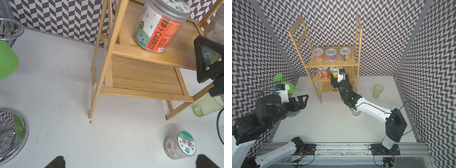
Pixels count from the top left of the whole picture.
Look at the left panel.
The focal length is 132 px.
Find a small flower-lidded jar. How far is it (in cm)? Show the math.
Position in the image: (180, 145)
Endpoints: (164, 150), (194, 140)
Size in the image = sqrt((194 - 164)^2 + (150 - 140)^2) = 32 px
True size: about 11.3 cm
Distance = focal length * true size / size in the image = 132 * 11.3 / 32 = 46.6 cm
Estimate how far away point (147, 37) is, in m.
0.26
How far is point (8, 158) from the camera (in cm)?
34.1
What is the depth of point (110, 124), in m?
0.49
